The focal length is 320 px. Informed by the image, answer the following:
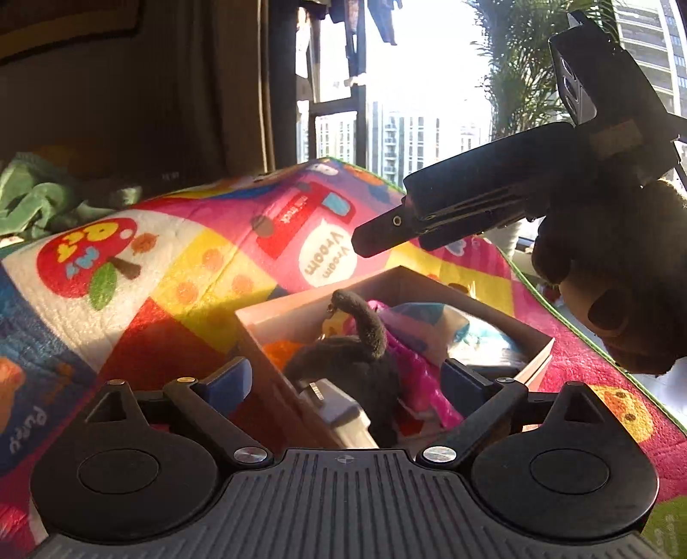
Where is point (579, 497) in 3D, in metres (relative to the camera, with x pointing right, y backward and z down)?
(0.044, -0.037, 0.040)

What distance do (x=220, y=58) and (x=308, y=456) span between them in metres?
0.792

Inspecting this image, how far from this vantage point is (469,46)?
155.2 centimetres

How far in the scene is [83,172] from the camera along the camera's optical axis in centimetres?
59.2

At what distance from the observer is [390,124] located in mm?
2447

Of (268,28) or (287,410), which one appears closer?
(287,410)

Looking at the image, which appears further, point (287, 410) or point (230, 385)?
point (287, 410)

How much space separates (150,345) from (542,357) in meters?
0.346

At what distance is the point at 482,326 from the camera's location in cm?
23.2

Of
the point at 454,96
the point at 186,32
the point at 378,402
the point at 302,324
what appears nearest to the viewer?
the point at 378,402

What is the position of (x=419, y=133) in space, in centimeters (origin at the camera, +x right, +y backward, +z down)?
(60.6, -232.1, -119.5)

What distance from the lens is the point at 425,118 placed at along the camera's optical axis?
87.30 inches

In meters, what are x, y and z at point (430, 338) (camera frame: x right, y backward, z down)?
(0.065, -0.230, 0.041)

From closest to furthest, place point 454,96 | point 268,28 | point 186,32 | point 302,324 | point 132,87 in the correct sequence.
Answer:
point 302,324, point 268,28, point 186,32, point 132,87, point 454,96

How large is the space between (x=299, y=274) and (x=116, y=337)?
0.212 metres

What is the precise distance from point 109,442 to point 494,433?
0.312ft

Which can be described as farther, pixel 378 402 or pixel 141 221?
pixel 141 221

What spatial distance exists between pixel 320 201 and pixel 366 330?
0.848 feet

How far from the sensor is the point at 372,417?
187 millimetres

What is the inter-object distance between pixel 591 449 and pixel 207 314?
31.8cm

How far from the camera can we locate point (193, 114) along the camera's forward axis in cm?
67.3

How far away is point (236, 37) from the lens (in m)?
0.522

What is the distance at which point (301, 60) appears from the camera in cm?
261.4
